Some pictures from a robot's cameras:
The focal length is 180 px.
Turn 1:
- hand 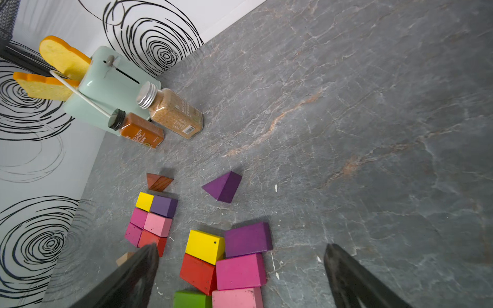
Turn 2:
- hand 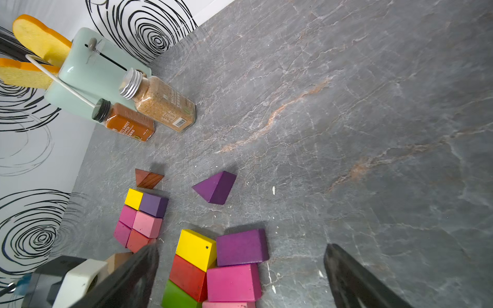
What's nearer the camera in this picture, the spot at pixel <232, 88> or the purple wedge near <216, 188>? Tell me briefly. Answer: Going with the purple wedge near <216, 188>.
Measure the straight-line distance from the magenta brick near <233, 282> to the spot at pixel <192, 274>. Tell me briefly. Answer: That's roughly 6.2 centimetres.
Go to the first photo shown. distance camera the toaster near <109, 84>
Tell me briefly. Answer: It's roughly 38.6 centimetres from the lens.
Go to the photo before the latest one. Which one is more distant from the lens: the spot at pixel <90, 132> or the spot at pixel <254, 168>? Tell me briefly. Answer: The spot at pixel <90, 132> is further.
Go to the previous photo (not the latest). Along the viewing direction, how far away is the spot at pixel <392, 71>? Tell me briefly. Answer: Depth: 19.8 centimetres.
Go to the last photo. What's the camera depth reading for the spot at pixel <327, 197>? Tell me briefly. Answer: I'd say 17.2 centimetres.
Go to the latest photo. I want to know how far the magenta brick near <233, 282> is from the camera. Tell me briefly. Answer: About 18.1 centimetres from the camera.
